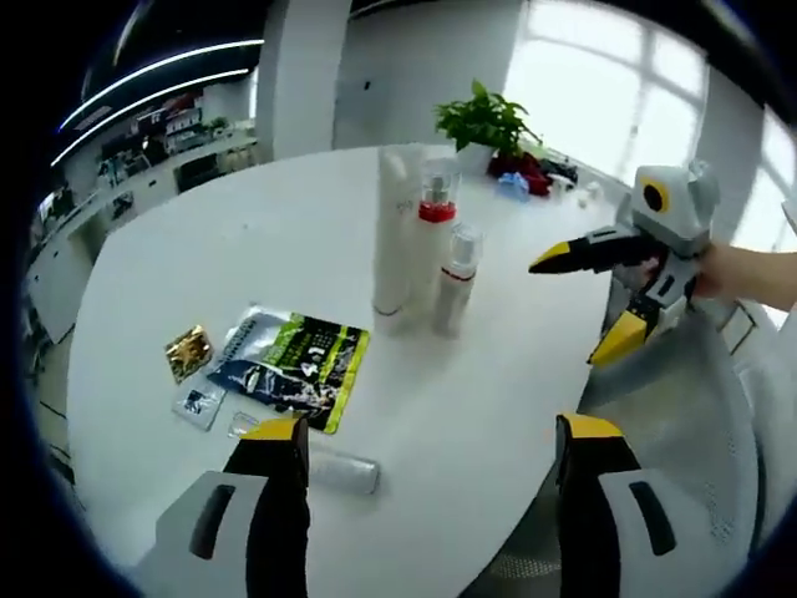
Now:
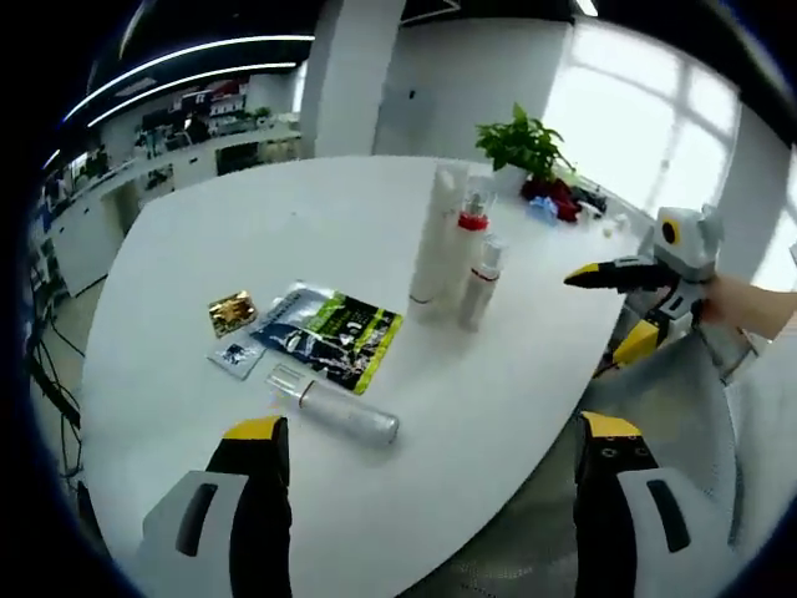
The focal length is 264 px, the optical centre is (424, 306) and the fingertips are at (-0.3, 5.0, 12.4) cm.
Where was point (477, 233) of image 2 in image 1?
[443, 225]
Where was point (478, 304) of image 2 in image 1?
[455, 307]
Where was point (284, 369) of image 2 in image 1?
[244, 417]
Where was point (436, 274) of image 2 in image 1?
[400, 279]
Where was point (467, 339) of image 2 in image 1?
[447, 347]
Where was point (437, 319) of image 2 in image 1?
[409, 329]
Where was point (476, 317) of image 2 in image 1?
[454, 320]
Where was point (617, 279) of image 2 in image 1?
[592, 258]
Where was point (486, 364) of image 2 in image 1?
[471, 374]
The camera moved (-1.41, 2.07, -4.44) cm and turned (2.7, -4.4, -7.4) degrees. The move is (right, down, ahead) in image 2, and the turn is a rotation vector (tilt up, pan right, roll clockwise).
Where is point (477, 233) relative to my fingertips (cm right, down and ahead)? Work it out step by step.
In image 1: (443, 225)
Lens distortion: small
Corrected for the turn = (443, 225) rotated by (-2.7, 4.4, 7.4) degrees = (473, 242)
Parallax in y = 242 − 233 = 9 px, too small to triangulate
Estimated depth ≈ 28.3 cm
Right of the camera ≈ 6.0 cm
Down from the camera ≈ -8.2 cm
Offset = (right, down, depth) − fingertips = (6.0, -8.2, 28.3) − (-0.3, 5.0, 12.4) = (6.3, -13.2, 15.9) cm
Is that point where the fingertips would close? no
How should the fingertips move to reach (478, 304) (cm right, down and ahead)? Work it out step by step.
In image 1: (455, 307)
Lens distortion: small
Corrected for the turn = (455, 307) rotated by (-2.7, 4.4, 7.4) degrees = (475, 325)
Parallax in y = 325 − 304 = 21 px
Pixels from centre = 325 − 306 = 19 px
Depth = (focal length × move down − pixels from centre × move ahead) ÷ parallax = (264 × 2.07 − 19 × (-4.44)) ÷ 21 = (546.48 − (-84.36)) ÷ 21 = 630.84 ÷ 21 = 30.0 cm
Right of the camera ≈ 6.3 cm
Down from the camera ≈ -0.2 cm
Offset = (right, down, depth) − fingertips = (6.3, -0.2, 30.0) − (-0.3, 5.0, 12.4) = (6.6, -5.2, 17.6) cm
Is that point where the fingertips would close? no
